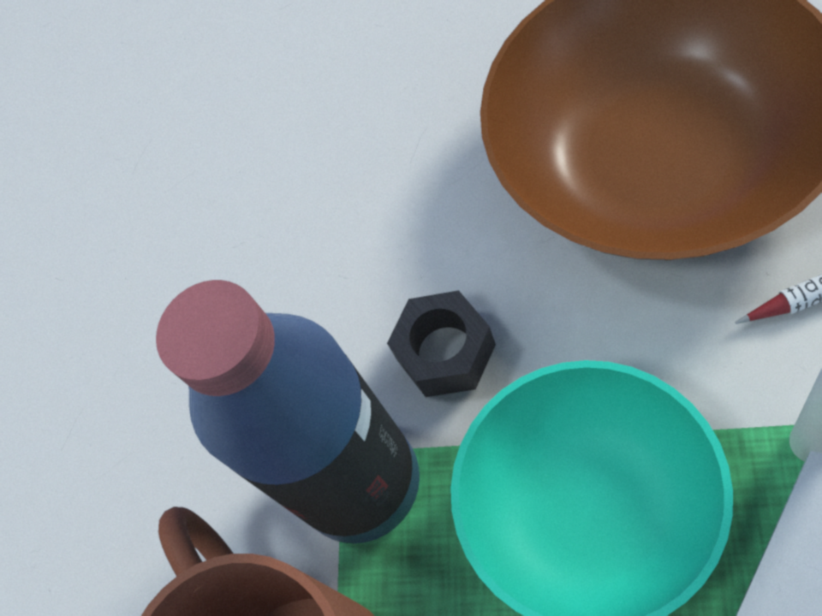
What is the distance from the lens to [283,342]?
0.913 feet

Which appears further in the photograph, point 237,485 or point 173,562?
point 237,485

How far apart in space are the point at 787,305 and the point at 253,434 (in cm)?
22.9

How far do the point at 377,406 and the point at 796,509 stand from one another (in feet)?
0.52

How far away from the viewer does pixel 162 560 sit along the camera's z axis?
1.331ft

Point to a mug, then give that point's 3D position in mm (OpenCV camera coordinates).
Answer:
[235,578], at (-61, 94, 330)

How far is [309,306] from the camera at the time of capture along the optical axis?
0.44m

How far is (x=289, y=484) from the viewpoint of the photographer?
1.006 feet

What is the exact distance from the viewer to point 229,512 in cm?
40.9

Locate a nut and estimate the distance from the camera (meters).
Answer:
(430, 321), 0.415 meters

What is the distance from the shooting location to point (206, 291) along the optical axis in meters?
0.27

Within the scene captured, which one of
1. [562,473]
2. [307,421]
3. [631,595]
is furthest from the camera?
[562,473]

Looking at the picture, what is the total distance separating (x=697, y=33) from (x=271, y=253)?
22.6 cm

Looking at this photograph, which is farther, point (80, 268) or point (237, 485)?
point (80, 268)

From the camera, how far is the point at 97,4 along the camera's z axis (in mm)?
561

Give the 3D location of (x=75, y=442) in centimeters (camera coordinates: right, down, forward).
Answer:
(-15.5, 6.2, 43.9)

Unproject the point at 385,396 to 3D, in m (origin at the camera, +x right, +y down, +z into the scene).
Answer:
(-0.011, 0.039, 0.416)

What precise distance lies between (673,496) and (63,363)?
11.35 inches

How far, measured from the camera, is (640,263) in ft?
1.37
